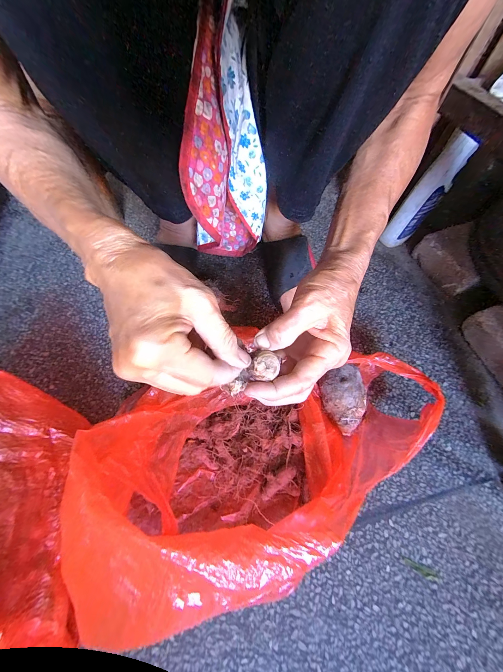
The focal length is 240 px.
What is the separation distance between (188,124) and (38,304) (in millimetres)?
398

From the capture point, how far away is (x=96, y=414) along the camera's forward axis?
12.94 inches

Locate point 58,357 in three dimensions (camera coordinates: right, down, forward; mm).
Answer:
(-291, 32, 366)

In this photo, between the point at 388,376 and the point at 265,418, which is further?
the point at 388,376

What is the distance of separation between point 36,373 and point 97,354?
8.3 cm

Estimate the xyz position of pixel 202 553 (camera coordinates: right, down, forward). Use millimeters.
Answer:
(-30, 131, 147)

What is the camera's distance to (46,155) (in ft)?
0.62

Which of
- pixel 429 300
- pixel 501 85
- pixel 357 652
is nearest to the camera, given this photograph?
pixel 357 652

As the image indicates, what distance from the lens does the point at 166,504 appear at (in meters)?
0.24

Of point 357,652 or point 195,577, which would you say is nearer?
point 195,577

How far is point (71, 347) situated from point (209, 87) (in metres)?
0.37

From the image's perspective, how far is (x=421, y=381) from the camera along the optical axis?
285mm

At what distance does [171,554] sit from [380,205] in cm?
31.5

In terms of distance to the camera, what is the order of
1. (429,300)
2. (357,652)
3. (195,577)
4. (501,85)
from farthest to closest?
(429,300) → (501,85) → (357,652) → (195,577)

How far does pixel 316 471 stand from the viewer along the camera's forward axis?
0.937 feet

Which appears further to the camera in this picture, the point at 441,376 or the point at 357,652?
the point at 441,376

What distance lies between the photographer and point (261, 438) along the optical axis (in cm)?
30.1

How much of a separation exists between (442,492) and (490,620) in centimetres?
11.1

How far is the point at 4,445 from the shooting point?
211 mm

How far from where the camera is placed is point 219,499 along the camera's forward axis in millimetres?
288

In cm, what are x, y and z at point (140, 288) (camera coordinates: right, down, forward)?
(-6.5, -2.8, 14.2)

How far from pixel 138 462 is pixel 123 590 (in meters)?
0.09

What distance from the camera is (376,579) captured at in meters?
0.26
